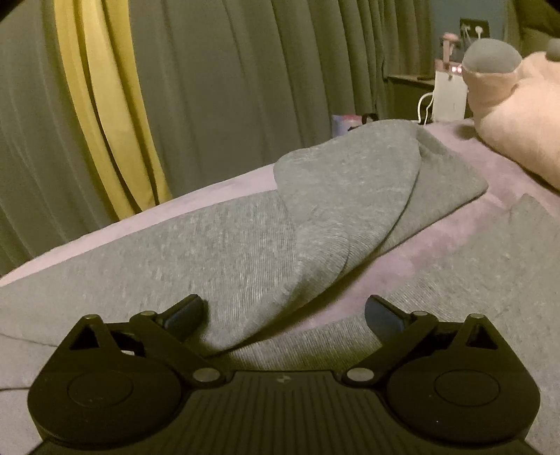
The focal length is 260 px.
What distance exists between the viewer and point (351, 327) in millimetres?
126

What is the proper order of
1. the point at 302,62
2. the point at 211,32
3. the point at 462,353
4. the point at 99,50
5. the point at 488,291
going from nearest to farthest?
1. the point at 462,353
2. the point at 488,291
3. the point at 99,50
4. the point at 211,32
5. the point at 302,62

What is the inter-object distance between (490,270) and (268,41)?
979mm

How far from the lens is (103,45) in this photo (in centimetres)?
52.8

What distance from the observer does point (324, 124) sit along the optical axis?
992 mm

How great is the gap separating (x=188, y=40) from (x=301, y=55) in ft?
1.385

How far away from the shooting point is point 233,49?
73.9cm

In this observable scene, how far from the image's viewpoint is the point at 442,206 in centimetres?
17.2

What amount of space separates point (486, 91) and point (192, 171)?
3.018 feet

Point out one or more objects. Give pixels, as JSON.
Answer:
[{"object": "pants", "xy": [217, 245]}]

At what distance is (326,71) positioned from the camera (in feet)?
2.917

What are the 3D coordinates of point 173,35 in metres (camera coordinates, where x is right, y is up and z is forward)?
(-0.370, 0.673, 0.634)

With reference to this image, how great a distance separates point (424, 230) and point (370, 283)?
6.4 centimetres

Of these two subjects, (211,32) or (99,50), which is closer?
(99,50)

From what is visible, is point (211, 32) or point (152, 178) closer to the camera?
point (211, 32)

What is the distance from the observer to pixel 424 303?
122 mm

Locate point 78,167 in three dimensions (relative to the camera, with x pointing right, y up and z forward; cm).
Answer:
(-74.5, 24.3, 70.9)

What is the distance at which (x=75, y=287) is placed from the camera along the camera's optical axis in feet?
0.563
